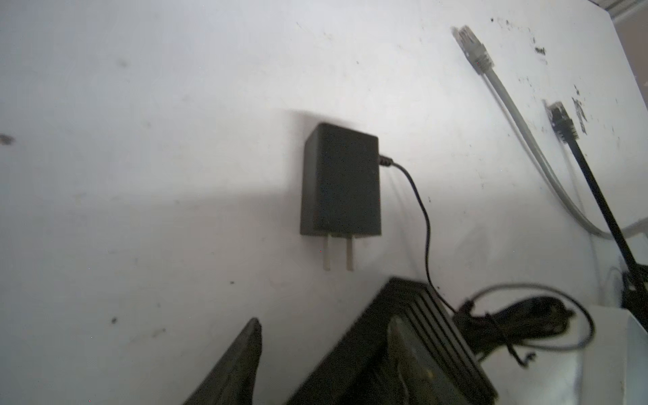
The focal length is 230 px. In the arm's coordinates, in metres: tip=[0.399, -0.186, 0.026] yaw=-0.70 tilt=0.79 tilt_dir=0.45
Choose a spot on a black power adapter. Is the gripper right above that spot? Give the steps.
Black power adapter: at (340, 183)
Where the gripper would land: (305, 318)
Gap right in the picture ≈ 0.007 m
Gap up in the picture ≈ 0.058 m
Picture right, in the arm's axes = (cos(yaw), sin(yaw)) = (cos(-0.70), sin(-0.70)) = (0.765, -0.644)
Picture up, in the arm's axes = (-sin(yaw), cos(yaw)) = (0.644, 0.765)
Move = gap right · picture right + gap up · picture up = 0.007 · (0.765, -0.644) + 0.058 · (0.644, 0.765) = (0.043, 0.040) m
Target = tip + move = (0.399, -0.186) + (0.043, 0.040) = (0.442, -0.146) m
Distance to move = √(0.043² + 0.040²) = 0.059 m
Lined up (within 0.02 m)? 0.059 ≥ 0.02, so no
